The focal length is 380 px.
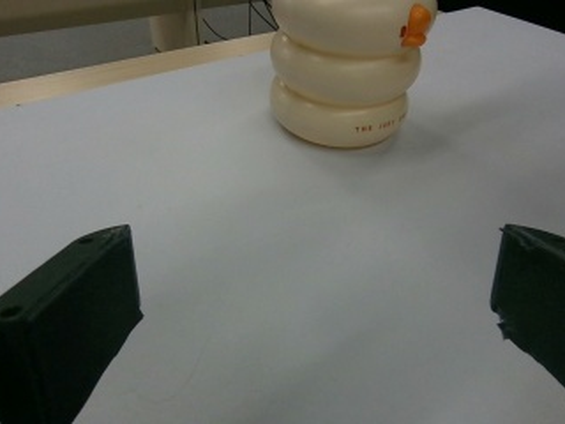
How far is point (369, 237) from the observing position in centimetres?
21.6

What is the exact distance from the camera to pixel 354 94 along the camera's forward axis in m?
0.24

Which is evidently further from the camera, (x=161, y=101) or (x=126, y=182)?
(x=161, y=101)

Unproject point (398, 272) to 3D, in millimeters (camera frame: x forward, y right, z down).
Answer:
(200, 60, 32)

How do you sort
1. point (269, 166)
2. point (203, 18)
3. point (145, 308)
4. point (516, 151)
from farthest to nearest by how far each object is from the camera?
point (203, 18) > point (516, 151) > point (269, 166) > point (145, 308)

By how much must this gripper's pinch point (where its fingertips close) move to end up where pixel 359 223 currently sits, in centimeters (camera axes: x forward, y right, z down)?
(11.1, 3.5, -0.1)

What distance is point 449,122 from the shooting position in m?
0.31

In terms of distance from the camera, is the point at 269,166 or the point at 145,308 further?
the point at 269,166

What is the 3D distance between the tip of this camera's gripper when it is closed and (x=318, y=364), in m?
0.07

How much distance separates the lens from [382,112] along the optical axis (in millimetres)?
252

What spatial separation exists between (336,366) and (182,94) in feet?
0.84

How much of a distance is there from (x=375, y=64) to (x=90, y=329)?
213mm

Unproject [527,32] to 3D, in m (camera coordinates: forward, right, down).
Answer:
(0.482, 0.311, -0.228)

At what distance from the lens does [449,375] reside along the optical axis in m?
0.16

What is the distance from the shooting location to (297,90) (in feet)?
0.83

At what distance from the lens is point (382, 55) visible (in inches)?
8.93

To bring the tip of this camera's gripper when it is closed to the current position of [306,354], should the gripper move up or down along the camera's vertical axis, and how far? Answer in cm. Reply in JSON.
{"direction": "down", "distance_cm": 5.4}

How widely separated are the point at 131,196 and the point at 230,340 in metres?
0.11

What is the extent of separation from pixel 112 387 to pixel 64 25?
1.66 meters

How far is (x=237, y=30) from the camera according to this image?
1764mm

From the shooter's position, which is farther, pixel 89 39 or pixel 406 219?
pixel 89 39

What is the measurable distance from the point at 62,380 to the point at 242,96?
293 mm

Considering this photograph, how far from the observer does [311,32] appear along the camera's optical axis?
22.4cm

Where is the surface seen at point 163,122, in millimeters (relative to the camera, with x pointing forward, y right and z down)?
(291, -90, -68)

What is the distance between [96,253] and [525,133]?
1.106 ft

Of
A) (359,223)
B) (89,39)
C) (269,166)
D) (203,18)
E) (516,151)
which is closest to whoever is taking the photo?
(359,223)

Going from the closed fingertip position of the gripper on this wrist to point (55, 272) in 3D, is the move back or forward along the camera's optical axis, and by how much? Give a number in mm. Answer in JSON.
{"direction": "back", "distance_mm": 43}
